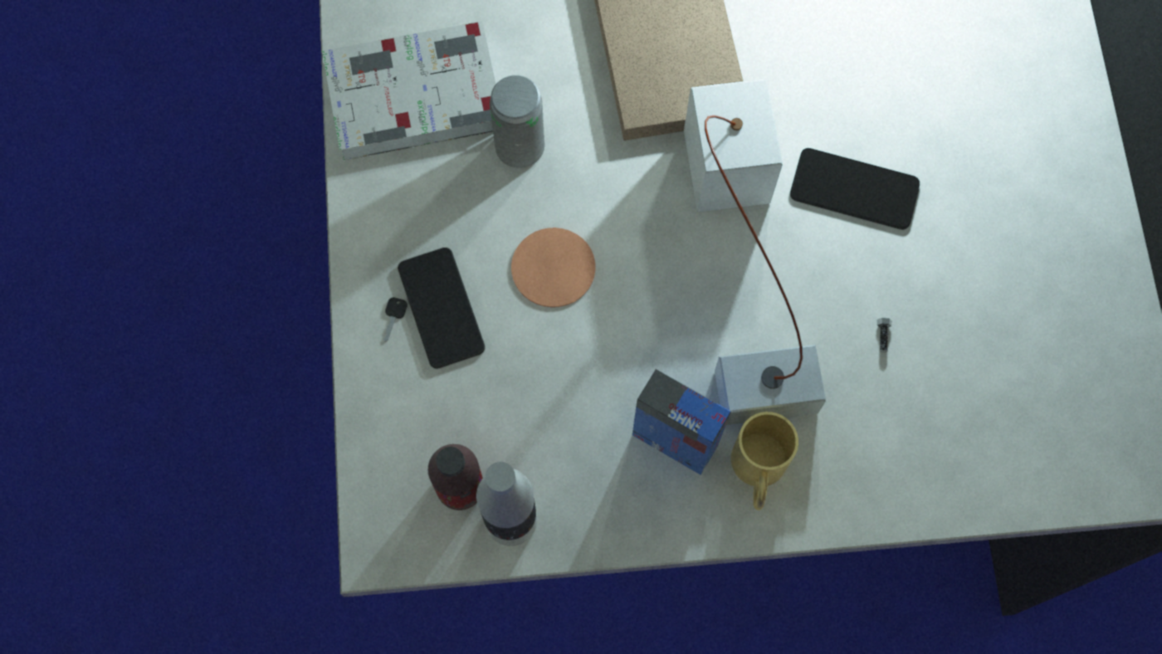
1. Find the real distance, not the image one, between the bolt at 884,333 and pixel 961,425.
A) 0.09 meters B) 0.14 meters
B) 0.14 meters
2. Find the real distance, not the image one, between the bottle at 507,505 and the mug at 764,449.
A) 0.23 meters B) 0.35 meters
B) 0.35 meters
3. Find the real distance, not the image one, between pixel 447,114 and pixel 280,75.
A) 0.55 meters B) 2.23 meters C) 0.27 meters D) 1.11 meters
D) 1.11 meters
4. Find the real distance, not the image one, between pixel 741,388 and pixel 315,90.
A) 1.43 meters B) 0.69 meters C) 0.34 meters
A) 1.43 meters
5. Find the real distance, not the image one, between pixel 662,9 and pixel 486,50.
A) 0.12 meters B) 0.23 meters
B) 0.23 meters
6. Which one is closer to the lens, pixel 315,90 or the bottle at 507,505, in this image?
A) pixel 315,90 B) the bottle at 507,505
B) the bottle at 507,505
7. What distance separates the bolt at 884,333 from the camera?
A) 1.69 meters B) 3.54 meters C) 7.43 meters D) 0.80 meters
A) 1.69 meters
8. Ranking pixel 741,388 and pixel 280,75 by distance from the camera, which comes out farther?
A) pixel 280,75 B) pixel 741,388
A) pixel 280,75
